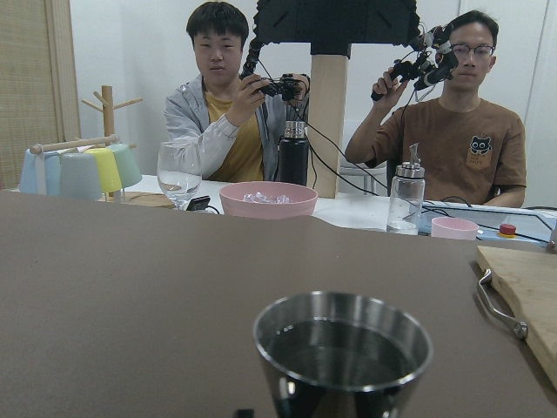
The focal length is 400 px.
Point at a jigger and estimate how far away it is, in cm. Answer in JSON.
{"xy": [345, 354], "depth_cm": 12.7}
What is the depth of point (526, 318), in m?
0.317
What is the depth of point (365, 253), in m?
0.483
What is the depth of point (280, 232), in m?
0.546
